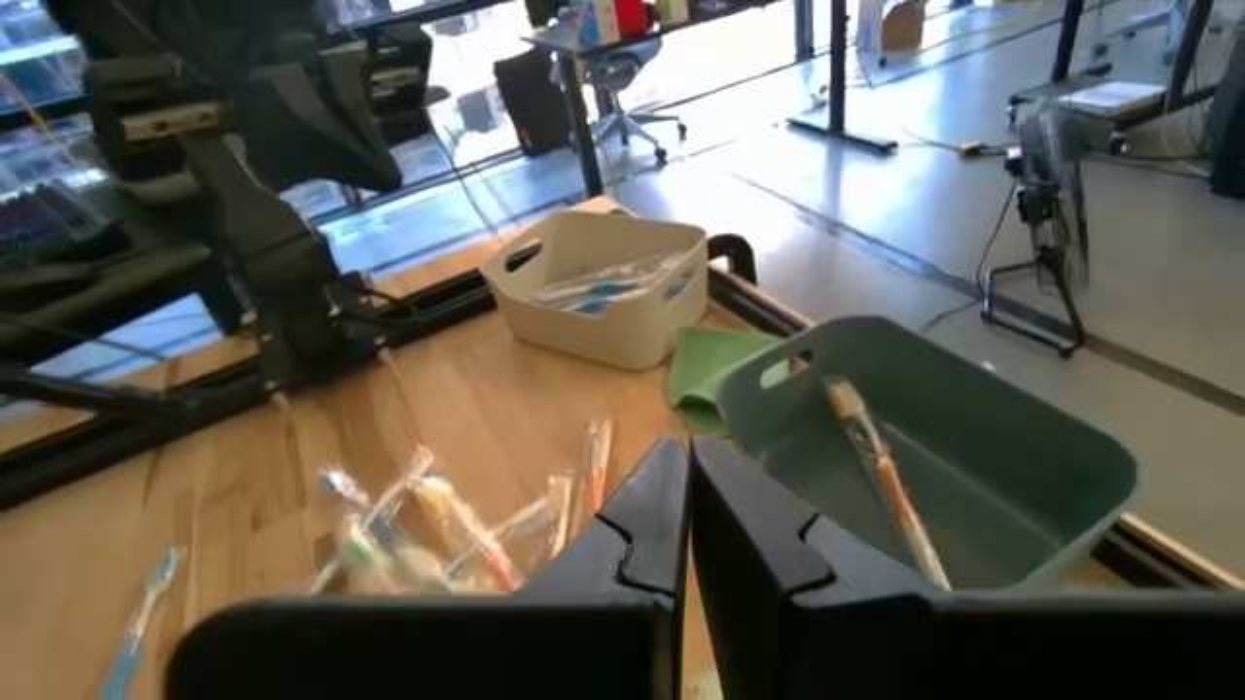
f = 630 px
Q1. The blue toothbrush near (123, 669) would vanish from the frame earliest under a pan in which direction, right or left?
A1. right

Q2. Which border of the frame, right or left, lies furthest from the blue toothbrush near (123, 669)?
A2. right

